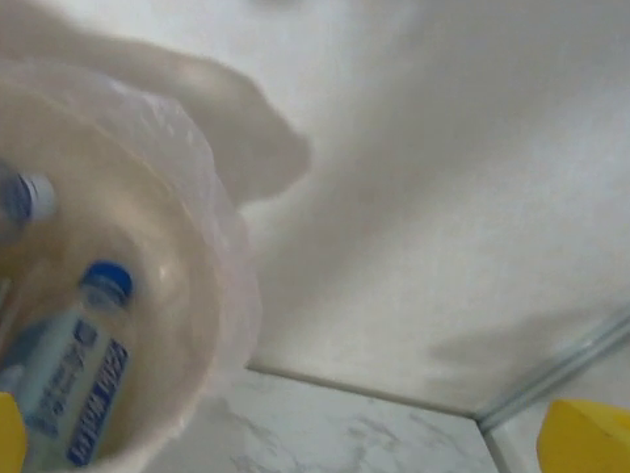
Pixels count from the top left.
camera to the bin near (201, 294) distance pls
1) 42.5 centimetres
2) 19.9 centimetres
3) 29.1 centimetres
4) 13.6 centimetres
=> 3
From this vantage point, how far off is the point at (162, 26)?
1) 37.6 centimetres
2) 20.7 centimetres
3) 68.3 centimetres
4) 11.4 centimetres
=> 1
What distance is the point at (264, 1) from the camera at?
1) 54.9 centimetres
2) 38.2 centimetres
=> 2
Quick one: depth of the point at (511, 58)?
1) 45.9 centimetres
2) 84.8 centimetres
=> 1
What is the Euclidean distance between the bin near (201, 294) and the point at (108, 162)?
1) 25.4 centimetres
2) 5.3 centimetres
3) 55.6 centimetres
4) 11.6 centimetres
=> 4
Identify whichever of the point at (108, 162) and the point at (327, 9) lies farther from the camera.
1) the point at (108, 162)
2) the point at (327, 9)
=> 2
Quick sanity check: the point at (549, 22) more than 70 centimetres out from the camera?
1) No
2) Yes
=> 1
